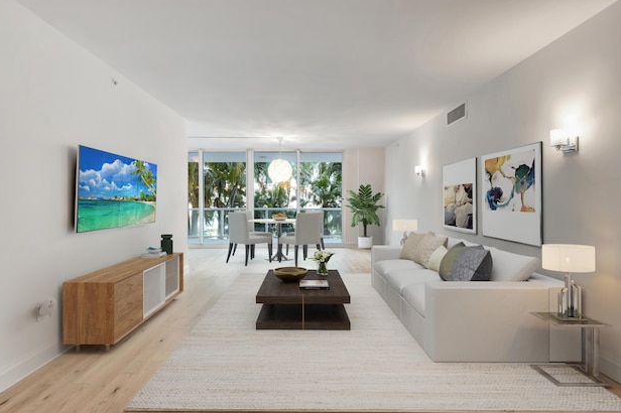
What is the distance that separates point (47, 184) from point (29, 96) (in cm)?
66

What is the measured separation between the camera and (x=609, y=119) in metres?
2.69

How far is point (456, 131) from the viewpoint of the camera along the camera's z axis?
5270 mm

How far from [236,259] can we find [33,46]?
18.3 feet

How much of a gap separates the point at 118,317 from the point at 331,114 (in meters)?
4.09

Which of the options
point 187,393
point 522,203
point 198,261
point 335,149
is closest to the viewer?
point 187,393

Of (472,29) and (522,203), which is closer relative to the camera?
(472,29)

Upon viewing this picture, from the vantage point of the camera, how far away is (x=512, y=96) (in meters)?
3.87

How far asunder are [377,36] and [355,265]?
489 centimetres

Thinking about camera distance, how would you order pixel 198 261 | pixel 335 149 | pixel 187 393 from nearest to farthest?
pixel 187 393, pixel 198 261, pixel 335 149

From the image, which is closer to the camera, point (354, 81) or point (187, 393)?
point (187, 393)

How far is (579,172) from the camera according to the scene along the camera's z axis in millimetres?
2963

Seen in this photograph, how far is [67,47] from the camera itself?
321 cm

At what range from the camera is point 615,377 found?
2.65 metres

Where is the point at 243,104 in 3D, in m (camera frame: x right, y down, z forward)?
(-0.92, -1.40, 5.32)

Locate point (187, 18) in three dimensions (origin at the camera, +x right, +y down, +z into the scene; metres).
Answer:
(-0.90, -1.37, 2.84)

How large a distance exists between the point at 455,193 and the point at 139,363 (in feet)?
13.8

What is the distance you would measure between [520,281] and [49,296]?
3699 mm

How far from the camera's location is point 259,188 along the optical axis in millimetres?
10043

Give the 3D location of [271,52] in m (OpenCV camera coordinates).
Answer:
(-0.35, -1.38, 3.50)

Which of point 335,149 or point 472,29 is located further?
point 335,149

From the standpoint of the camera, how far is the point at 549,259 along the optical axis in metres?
2.68

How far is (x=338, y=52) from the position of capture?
138 inches
